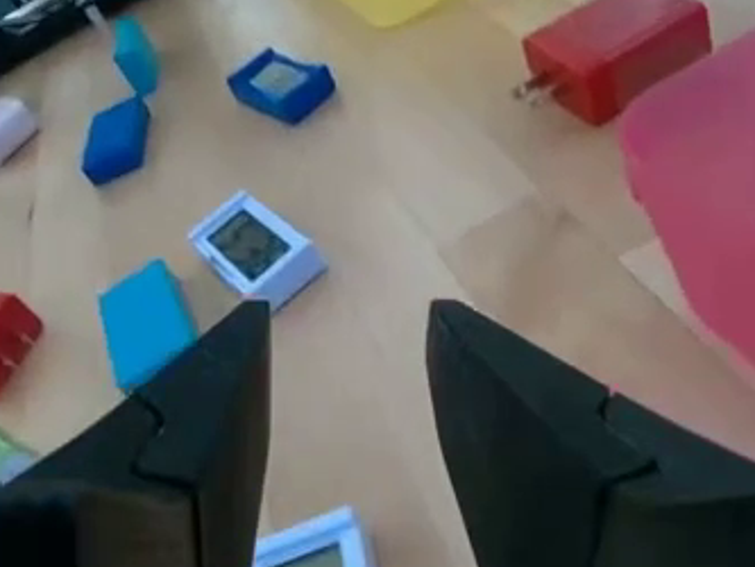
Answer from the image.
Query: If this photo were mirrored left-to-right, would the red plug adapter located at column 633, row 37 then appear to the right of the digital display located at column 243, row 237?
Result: no
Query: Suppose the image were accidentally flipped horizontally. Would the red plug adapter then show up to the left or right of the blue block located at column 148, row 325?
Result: left
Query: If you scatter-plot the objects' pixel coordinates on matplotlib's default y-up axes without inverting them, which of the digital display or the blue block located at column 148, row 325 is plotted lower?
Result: the digital display
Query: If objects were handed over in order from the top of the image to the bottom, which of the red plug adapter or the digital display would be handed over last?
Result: the digital display
